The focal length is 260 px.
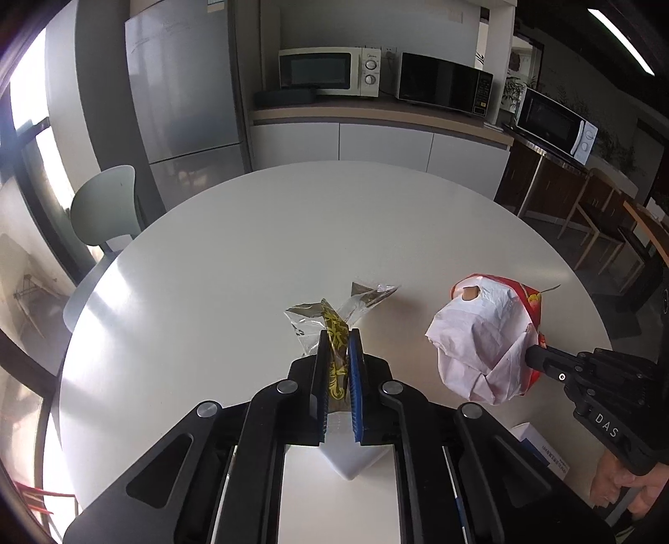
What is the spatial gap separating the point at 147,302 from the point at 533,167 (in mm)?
2095

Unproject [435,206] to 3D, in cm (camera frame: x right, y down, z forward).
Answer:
(16.2, -11.7, 39.7)

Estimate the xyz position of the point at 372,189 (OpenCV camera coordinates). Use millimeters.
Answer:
(59, -150, 425)

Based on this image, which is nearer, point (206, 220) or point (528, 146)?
point (206, 220)

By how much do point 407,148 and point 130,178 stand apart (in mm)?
1042

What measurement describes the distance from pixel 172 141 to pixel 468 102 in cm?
133.9

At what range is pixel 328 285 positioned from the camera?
0.282 meters

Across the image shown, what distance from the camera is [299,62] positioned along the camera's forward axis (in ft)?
2.713

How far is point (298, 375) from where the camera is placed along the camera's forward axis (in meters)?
0.093

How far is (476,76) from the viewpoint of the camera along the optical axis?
76.1 centimetres

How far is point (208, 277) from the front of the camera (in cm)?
28.8

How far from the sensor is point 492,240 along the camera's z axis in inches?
13.52

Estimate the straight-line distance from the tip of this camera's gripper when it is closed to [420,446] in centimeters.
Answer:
8.0

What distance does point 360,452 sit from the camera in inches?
4.87

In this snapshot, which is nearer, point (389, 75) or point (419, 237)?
point (419, 237)

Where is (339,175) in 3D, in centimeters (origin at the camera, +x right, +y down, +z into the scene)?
(0.3, -19.1, 46.2)

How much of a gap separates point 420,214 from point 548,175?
1.906 meters

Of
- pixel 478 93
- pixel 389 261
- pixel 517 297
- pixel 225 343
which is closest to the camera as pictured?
pixel 517 297

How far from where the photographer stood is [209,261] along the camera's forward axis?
1.007 ft

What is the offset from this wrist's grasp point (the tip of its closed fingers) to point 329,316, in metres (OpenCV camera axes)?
(-0.005, -0.013, 0.008)

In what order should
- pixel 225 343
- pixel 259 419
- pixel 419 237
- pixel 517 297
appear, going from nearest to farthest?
pixel 259 419 < pixel 517 297 < pixel 225 343 < pixel 419 237

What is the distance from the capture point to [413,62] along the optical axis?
778 mm

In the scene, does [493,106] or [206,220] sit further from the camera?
[493,106]

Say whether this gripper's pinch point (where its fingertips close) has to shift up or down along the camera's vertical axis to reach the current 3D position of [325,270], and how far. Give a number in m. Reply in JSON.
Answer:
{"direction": "up", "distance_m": 0.041}

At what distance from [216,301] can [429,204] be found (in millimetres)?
351

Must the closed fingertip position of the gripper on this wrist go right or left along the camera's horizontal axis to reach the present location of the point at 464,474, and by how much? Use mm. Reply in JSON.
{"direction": "right", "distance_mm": 35}

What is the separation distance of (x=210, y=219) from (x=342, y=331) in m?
0.340
